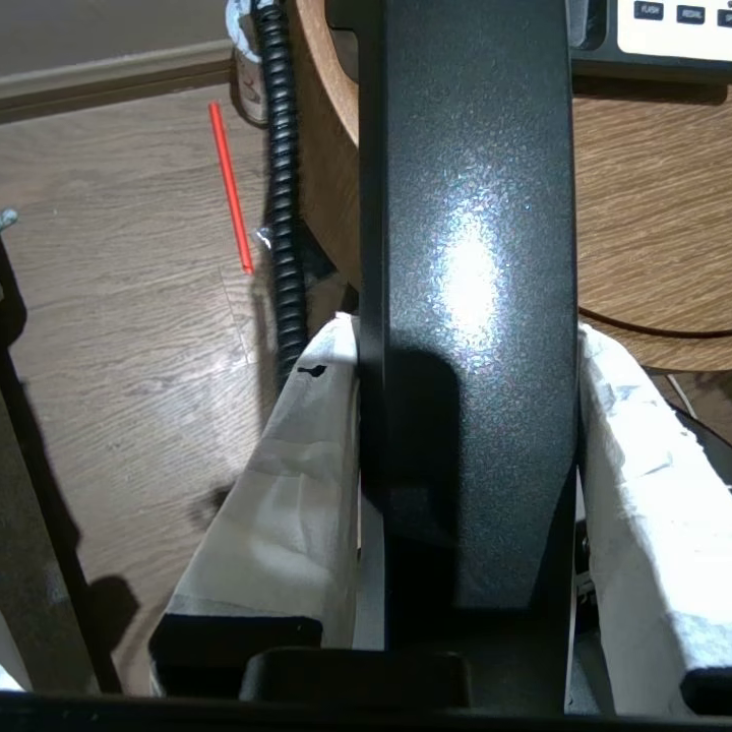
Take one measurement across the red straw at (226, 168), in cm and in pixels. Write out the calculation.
Physical size ≈ 23.6 cm
Endpoints: (213, 102), (248, 274)
Size in the image = √((248 - 213)² + (274 - 102)²) = 176 px
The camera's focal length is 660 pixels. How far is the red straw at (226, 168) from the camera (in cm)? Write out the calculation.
Distance = focal length · physical size / size in the image = 660 · 23.6 / 176 = 88.5 cm
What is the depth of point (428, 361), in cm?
9.1
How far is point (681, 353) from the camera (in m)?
0.323
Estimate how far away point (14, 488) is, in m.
0.620
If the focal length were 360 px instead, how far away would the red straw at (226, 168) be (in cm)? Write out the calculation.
Distance = focal length · physical size / size in the image = 360 · 23.6 / 176 = 48.3 cm
